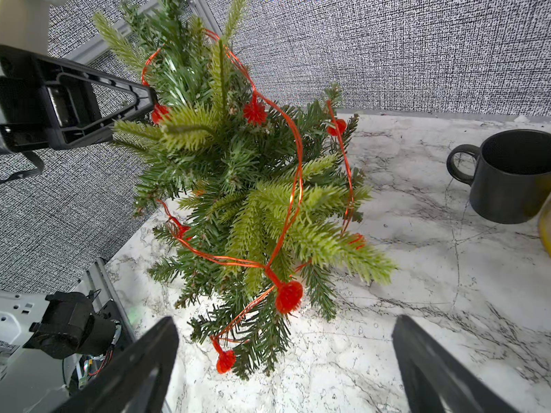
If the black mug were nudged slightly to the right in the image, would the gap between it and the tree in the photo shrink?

no

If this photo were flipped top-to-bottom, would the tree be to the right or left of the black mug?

left

